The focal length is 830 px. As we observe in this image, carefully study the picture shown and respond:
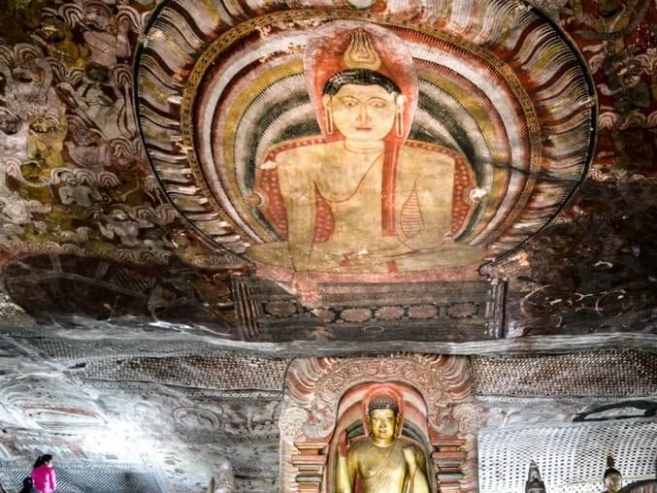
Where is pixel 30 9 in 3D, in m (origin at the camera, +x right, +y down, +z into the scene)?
(-1.79, -1.43, 5.11)

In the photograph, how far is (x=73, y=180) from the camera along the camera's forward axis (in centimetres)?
642

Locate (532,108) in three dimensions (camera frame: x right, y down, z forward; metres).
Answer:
(1.40, -0.95, 5.62)

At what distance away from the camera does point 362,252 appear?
7409mm

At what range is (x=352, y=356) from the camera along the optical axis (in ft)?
31.7

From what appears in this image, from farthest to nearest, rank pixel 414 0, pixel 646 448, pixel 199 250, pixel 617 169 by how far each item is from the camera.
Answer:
1. pixel 646 448
2. pixel 199 250
3. pixel 617 169
4. pixel 414 0

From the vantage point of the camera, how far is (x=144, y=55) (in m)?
5.35

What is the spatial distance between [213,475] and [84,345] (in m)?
3.96

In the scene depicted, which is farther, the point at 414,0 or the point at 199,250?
the point at 199,250

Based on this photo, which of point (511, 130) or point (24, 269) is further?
point (24, 269)

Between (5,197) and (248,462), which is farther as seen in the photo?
(248,462)

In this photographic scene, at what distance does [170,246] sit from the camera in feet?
23.6

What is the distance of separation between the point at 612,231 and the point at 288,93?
2999mm

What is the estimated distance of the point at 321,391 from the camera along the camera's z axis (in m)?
9.64

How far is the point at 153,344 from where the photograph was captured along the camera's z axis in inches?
356

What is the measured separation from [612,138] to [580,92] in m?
0.54

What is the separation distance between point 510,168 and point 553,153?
0.35 meters

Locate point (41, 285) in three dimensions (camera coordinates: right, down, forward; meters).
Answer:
(-2.60, 0.36, 7.77)

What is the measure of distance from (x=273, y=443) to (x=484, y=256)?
508cm

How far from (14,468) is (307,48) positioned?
29.8ft

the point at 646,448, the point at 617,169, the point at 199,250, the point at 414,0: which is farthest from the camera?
the point at 646,448

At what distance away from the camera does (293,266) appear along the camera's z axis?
762cm

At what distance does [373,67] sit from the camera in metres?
5.53
